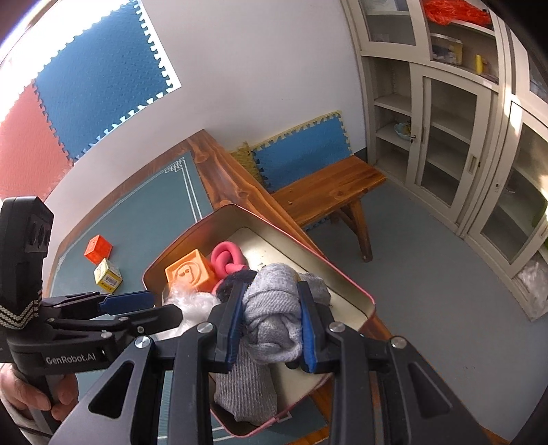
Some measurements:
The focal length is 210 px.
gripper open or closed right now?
The gripper is closed on a bundle of grey fabric.
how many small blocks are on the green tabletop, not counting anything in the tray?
There are two blocks on the green tabletop.
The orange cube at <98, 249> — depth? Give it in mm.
394mm
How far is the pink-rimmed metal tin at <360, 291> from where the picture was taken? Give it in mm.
171mm
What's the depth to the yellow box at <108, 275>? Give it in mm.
322mm
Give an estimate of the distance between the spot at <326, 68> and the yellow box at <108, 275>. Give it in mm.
1244mm
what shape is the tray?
The tray is a rectangle with rounded corners.
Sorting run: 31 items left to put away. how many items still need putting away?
31 items
